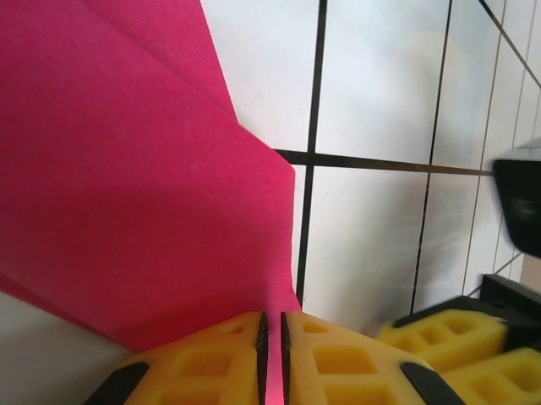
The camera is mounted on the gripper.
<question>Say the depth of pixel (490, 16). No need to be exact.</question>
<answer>Roughly 21 cm.</answer>
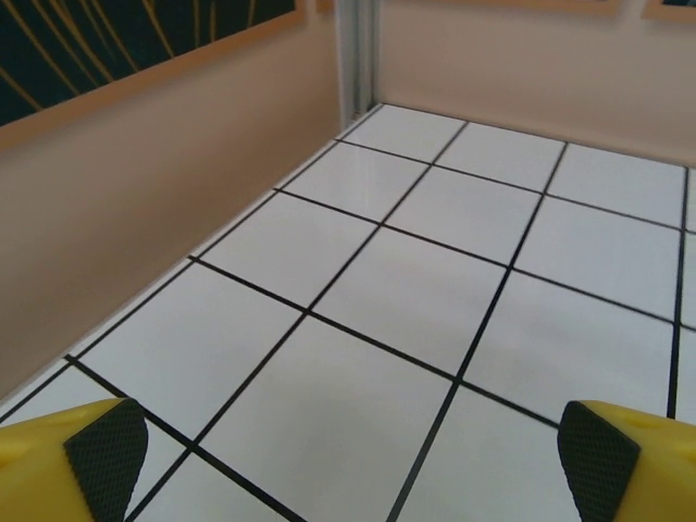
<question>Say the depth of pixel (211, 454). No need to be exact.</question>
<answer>Roughly 21 cm.</answer>
